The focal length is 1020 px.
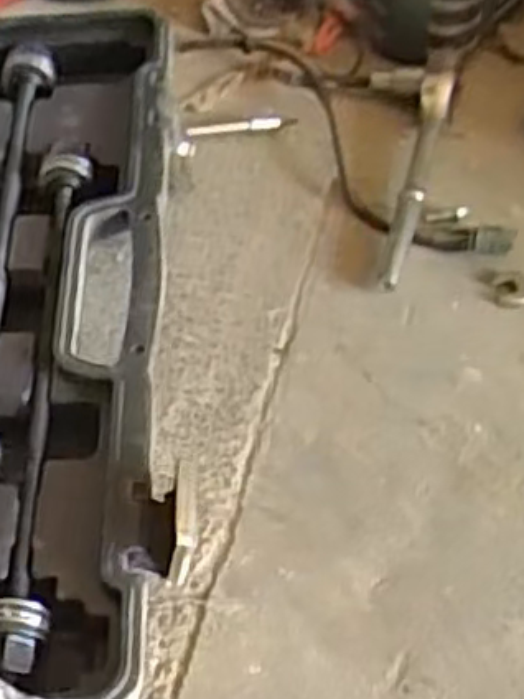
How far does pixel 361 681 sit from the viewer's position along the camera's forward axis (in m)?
0.461

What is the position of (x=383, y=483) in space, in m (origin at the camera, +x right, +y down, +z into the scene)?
(0.064, 0.072, 0.541)

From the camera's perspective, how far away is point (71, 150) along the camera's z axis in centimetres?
65.1

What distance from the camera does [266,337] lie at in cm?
61.5

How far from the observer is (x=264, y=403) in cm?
58.3

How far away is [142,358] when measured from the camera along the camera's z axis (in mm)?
531

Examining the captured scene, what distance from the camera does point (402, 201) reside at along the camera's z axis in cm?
67.5

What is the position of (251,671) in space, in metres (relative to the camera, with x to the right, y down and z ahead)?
(-0.005, 0.153, 0.468)

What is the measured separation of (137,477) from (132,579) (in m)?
0.057

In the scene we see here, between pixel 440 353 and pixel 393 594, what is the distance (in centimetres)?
16.9

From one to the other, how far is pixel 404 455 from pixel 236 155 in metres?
0.275

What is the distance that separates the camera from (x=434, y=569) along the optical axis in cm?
50.5

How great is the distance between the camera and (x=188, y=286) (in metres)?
0.647

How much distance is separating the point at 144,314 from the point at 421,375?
163 millimetres

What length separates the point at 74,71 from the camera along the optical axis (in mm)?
721

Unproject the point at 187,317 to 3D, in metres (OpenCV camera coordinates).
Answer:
(-0.045, -0.017, 0.628)

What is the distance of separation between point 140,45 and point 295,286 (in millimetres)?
201

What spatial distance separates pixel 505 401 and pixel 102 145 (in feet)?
0.944
